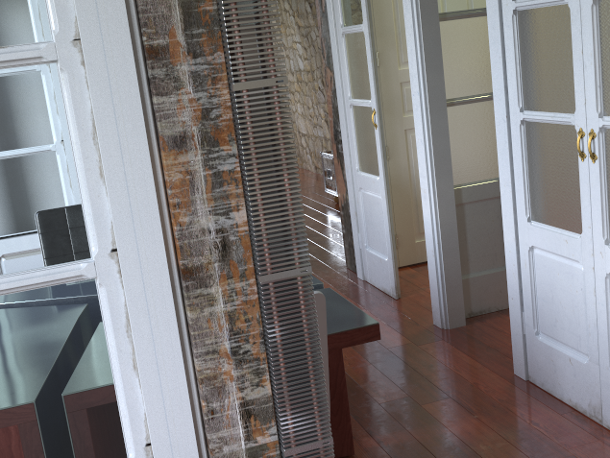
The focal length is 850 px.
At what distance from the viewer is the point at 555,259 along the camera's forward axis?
335cm

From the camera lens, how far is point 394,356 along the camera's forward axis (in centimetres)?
419

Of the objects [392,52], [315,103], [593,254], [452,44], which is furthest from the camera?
[315,103]

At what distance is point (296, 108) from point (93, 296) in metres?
9.05

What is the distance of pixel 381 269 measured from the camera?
520 cm

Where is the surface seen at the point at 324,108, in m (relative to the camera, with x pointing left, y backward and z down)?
(-0.22, -9.61, -1.37)

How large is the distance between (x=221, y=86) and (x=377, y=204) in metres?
3.47

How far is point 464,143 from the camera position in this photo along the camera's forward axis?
4431 mm

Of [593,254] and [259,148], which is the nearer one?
[259,148]

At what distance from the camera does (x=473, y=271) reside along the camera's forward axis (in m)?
4.58

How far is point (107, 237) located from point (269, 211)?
330 mm

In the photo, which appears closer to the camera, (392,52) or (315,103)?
(392,52)

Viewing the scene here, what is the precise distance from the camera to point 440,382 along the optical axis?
12.5 ft

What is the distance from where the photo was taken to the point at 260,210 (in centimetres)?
175

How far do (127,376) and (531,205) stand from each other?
2167mm

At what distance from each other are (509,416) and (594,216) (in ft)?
2.97

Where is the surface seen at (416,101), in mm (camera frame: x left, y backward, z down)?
(-560, -4268, -642)

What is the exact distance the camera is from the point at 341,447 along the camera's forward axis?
3.23 m

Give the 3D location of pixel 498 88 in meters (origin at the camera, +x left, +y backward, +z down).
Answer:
(-0.79, -3.49, -0.58)

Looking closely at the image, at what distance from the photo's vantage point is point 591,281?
3.13 meters

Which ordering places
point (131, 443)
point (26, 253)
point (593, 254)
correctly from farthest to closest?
point (593, 254)
point (131, 443)
point (26, 253)

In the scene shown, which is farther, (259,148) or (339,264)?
(339,264)

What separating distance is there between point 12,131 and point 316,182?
8009mm
